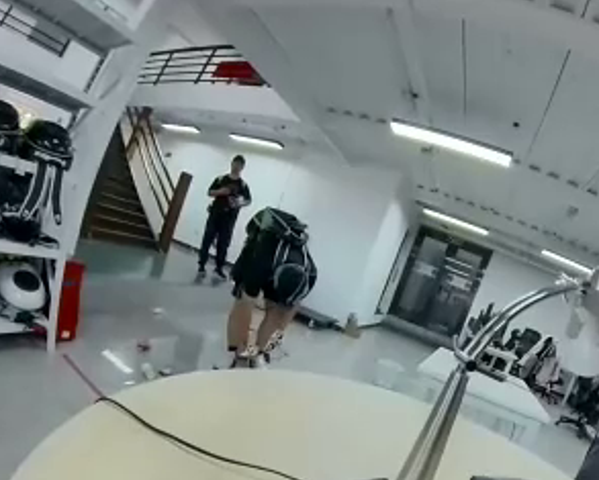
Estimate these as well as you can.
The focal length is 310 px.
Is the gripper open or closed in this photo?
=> No gripper fingers or jaws can be clearly seen, so its state cannot be determined.
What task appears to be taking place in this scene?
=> Unclear; one person is bending toward the floor.
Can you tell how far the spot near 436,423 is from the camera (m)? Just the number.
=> 0.26
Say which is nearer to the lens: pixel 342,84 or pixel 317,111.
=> pixel 342,84
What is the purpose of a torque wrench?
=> A torque wrench is used to tighten a fastener to a specified torque.
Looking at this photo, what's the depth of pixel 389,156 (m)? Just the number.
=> 4.76
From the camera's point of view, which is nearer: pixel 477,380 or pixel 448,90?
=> pixel 477,380
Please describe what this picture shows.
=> The picture shows a tilted view of a bright indoor workspace with a pale round-edged surface in front, one person bending over, another standing near a staircase, and shelves of equipment on the left.
